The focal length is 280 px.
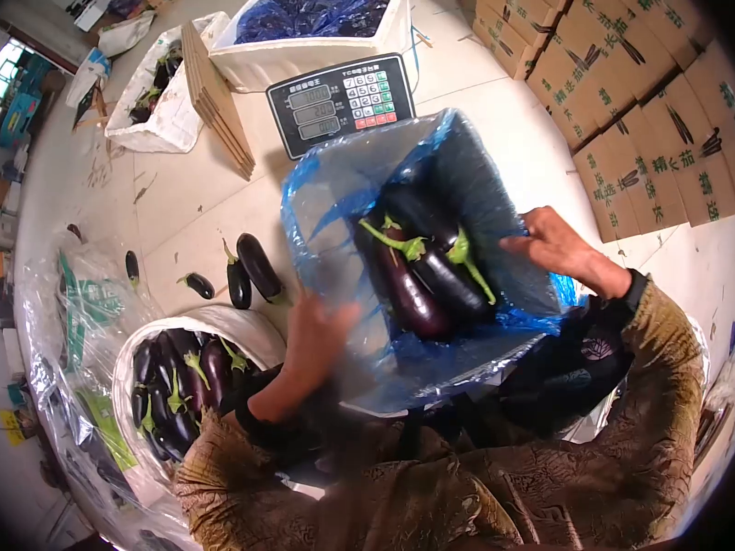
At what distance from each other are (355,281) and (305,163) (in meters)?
0.16

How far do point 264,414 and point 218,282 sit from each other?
0.67 metres

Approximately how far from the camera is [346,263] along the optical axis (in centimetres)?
35.1

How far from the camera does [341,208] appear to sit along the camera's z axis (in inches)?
15.49

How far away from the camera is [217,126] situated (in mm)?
532

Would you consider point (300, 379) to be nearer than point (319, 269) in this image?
Yes

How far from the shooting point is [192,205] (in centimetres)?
84.8

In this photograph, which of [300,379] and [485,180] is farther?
[485,180]

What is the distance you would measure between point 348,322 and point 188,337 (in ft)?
1.79

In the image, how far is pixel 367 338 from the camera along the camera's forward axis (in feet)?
1.12

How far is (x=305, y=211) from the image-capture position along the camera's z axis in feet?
1.04

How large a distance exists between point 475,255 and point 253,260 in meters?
0.59

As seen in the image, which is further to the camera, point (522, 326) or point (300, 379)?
point (522, 326)

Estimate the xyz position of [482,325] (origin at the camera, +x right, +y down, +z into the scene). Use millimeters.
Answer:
(162, 72, 368)

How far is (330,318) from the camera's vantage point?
0.31 meters

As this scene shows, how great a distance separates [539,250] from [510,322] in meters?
0.12

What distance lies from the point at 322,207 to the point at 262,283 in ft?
1.49

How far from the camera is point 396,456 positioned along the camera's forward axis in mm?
355

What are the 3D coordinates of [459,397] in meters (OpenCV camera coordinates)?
(0.175, 0.230, 0.477)

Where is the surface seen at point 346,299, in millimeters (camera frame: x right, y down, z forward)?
(-25, 29, 333)

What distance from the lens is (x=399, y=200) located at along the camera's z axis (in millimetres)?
453
